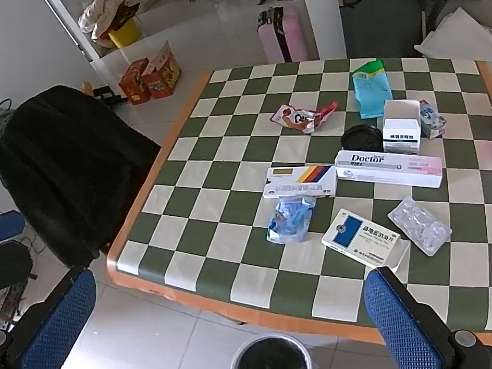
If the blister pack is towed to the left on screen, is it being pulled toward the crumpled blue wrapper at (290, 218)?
yes
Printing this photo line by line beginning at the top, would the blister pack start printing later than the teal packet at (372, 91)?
yes
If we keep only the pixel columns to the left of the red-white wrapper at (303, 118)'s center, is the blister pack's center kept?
no
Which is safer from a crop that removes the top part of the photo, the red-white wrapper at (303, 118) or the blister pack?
the blister pack
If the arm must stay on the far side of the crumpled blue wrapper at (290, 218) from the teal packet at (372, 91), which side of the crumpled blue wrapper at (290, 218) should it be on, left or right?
left
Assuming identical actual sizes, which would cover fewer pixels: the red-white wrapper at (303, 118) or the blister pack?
the red-white wrapper
